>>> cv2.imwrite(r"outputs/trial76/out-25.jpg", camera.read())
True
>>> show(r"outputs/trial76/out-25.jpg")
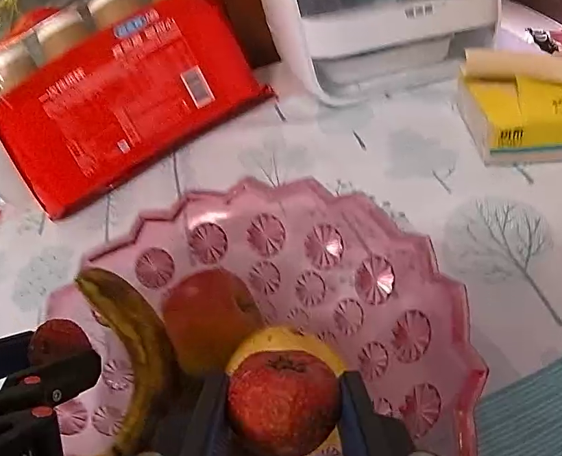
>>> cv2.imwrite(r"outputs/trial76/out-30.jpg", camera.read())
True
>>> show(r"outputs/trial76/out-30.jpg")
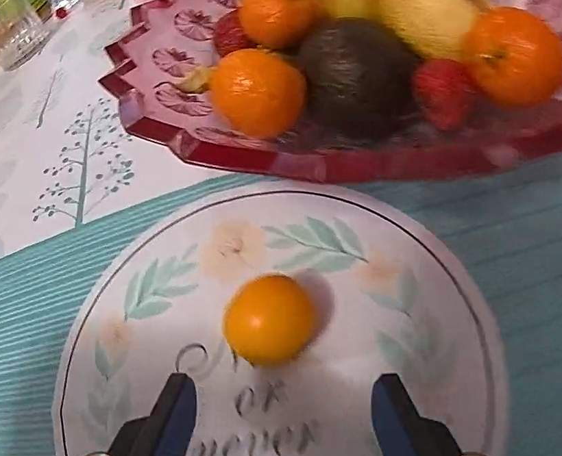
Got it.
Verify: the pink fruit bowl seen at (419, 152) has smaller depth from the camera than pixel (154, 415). no
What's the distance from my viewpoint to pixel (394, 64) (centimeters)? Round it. 17
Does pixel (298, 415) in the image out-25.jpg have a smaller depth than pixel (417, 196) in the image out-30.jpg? yes
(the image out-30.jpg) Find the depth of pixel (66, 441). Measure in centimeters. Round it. 16
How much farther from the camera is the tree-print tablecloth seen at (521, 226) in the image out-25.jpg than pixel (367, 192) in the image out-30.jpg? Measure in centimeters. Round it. 10
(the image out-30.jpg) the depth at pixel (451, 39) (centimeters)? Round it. 17
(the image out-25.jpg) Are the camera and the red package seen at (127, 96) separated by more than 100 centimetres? no
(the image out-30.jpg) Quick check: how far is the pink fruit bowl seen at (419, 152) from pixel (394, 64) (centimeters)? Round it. 8
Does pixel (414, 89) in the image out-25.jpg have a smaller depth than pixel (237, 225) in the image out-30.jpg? no
